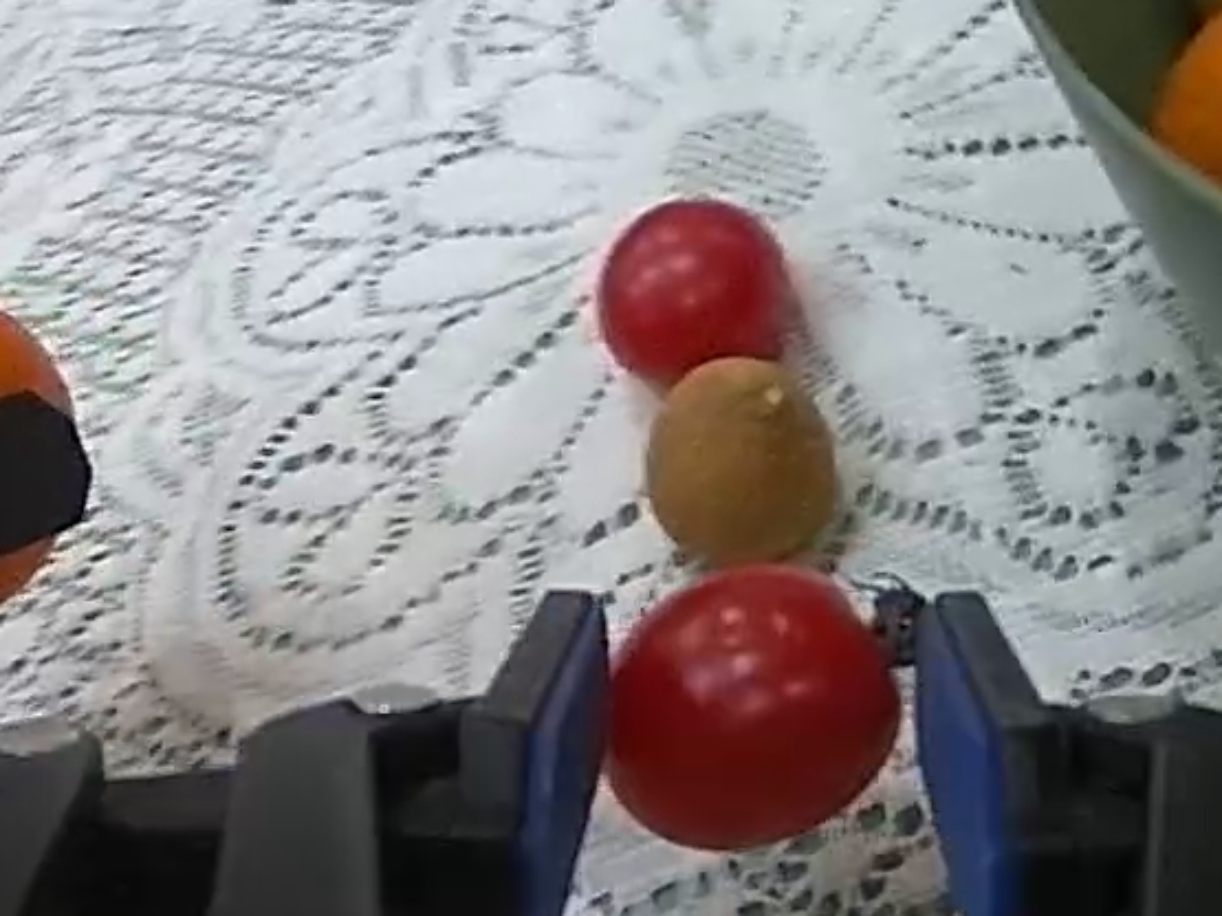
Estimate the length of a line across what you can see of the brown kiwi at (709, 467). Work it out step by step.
True size ≈ 2.6 cm
Endpoints: (644, 475), (832, 453)
Size in the image = √((832 - 644)² + (475 - 453)²) = 189 px
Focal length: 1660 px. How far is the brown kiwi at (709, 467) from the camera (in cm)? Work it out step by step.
Distance from the camera = focal length · true size / size in the image = 1660 · 2.6 / 189 = 22.8 cm
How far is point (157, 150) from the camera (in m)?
0.386
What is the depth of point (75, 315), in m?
0.343
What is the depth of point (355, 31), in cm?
39.5
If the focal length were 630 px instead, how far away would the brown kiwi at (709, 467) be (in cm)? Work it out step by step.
Distance from the camera = focal length · true size / size in the image = 630 · 2.6 / 189 = 8.7 cm
